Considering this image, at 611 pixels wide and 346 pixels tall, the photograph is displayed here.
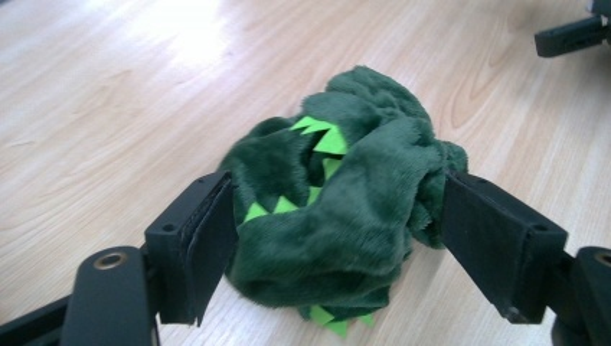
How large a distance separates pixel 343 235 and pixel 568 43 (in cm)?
25.6

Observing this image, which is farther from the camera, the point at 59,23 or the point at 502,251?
the point at 59,23

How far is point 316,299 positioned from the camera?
15.9 cm

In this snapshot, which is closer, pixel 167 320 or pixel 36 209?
pixel 167 320

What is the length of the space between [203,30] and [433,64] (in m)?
0.230

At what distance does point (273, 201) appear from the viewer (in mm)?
182

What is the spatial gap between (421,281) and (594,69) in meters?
0.275

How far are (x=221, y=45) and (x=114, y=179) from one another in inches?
6.33

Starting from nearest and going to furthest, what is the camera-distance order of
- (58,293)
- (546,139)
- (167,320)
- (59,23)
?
1. (167,320)
2. (58,293)
3. (546,139)
4. (59,23)

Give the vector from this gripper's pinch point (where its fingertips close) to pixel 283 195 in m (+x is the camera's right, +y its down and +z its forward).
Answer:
(-0.023, 0.005, 0.069)

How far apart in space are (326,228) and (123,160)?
188 mm

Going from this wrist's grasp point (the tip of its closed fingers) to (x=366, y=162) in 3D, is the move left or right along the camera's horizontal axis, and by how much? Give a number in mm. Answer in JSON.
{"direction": "right", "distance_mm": 20}

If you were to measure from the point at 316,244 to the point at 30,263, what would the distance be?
0.667 ft

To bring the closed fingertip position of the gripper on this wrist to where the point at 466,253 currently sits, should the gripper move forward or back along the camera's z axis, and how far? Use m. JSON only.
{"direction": "back", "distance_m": 0.026}

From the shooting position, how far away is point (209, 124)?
26.3 cm

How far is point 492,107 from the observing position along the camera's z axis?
274 millimetres

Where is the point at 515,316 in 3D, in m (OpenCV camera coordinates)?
(0.048, 0.033, 0.072)

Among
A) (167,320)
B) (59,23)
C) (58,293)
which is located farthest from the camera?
(59,23)

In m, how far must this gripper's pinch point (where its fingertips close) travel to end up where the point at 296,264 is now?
0.053

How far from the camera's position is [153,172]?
9.52 inches

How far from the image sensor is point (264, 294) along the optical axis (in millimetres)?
163

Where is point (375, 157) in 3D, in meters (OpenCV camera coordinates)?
(0.033, -0.007, 0.150)

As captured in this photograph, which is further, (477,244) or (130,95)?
(130,95)

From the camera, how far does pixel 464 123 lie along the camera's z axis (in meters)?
0.265

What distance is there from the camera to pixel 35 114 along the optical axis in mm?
267

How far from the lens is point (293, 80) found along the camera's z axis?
0.941 ft

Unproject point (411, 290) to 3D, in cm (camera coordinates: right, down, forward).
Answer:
(6.9, 7.6, 20.3)
